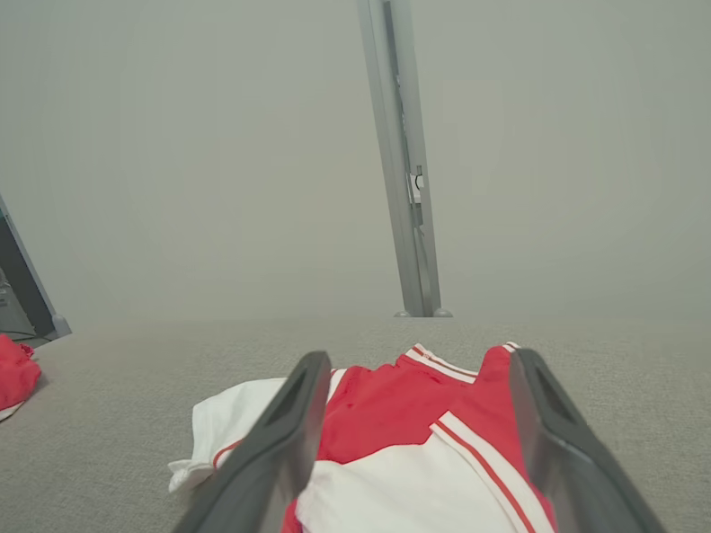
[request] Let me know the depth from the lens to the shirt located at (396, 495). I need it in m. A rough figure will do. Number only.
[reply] 0.20
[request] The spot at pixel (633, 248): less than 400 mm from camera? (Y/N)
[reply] N.
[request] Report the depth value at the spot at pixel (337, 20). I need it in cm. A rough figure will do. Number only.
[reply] 71
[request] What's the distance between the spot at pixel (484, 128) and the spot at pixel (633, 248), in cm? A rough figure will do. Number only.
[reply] 29
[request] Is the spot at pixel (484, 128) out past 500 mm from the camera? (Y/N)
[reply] Y.
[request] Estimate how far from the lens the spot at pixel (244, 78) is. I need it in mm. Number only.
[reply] 793
